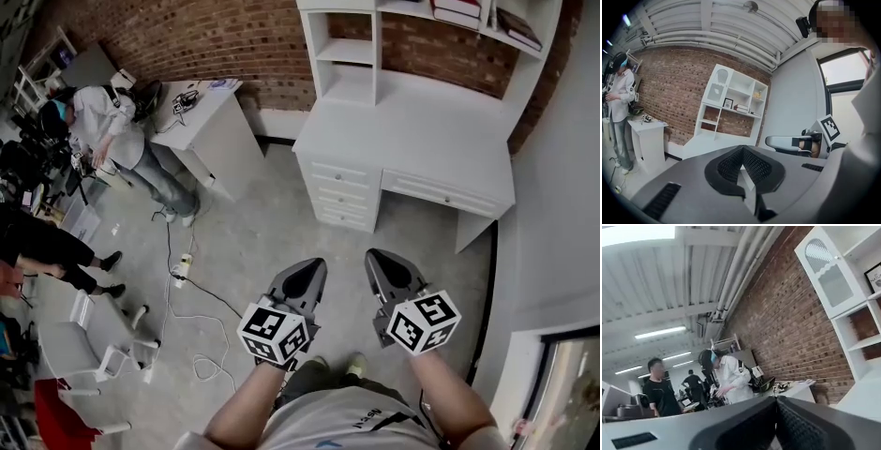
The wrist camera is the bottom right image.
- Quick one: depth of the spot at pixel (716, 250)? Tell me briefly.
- Looks like 6.3 feet.
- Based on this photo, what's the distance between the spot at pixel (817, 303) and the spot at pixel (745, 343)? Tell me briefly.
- 6.8 feet or so.
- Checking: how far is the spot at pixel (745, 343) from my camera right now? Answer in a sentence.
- It's roughly 10.1 feet from the lens.
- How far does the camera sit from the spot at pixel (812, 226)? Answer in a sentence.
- The depth is 3.2 feet.
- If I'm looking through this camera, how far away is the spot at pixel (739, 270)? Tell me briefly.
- Around 6.6 feet.
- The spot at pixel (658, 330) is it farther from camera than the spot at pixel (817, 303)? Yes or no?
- yes
